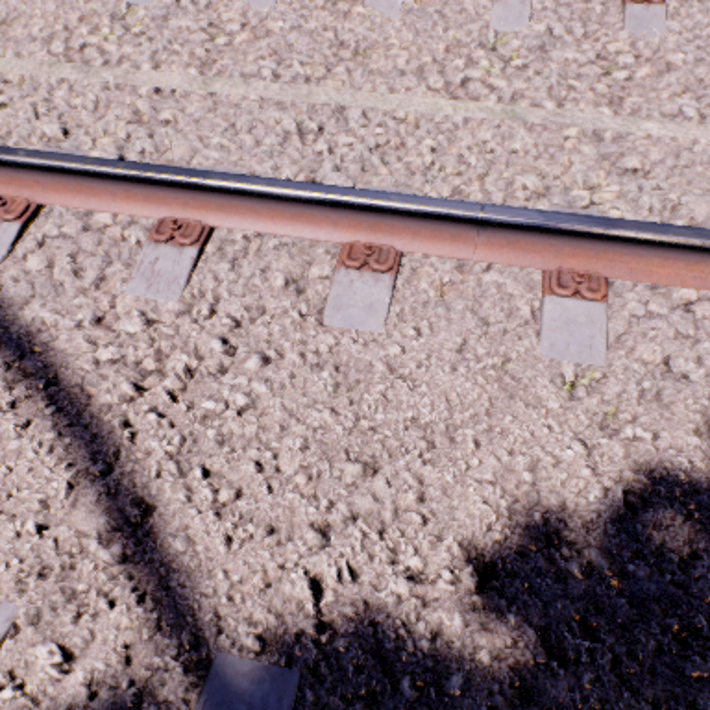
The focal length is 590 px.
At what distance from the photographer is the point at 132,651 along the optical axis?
1514mm

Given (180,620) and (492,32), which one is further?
(492,32)

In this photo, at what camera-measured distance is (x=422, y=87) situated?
3.35 meters

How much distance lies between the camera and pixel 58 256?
2.42 meters

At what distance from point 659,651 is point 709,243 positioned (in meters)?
1.37

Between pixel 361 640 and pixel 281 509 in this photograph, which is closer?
pixel 361 640

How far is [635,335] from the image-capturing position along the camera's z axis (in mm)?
2110

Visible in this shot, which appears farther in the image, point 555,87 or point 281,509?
point 555,87

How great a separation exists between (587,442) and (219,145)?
218 centimetres

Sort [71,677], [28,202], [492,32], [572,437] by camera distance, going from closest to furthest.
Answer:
1. [71,677]
2. [572,437]
3. [28,202]
4. [492,32]

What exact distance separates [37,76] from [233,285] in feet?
7.56

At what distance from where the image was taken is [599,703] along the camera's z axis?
56.1 inches

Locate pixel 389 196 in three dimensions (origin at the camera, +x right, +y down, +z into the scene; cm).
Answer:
(13, -59, 226)

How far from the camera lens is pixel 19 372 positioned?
2.08m

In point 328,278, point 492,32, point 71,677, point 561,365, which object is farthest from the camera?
point 492,32

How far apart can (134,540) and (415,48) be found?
10.2ft

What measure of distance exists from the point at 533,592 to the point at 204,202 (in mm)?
1883

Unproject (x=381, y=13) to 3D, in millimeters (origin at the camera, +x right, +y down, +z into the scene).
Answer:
(165, -2082, 3701)

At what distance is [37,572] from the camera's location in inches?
64.9

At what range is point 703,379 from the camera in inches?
78.5

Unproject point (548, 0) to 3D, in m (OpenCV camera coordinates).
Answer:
(1.17, -2.14, 3.67)

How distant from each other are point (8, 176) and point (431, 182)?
184cm

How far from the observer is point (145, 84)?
3548 millimetres
